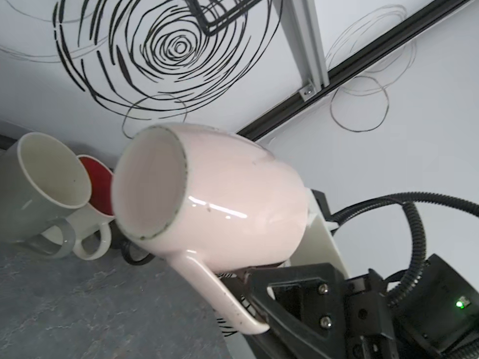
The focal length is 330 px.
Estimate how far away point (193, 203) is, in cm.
14.2
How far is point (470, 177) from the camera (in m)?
0.627
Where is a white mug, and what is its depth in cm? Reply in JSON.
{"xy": [91, 218], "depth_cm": 39.3}
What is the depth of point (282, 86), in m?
0.681
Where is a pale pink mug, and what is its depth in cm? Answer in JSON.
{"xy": [209, 202], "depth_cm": 14.7}
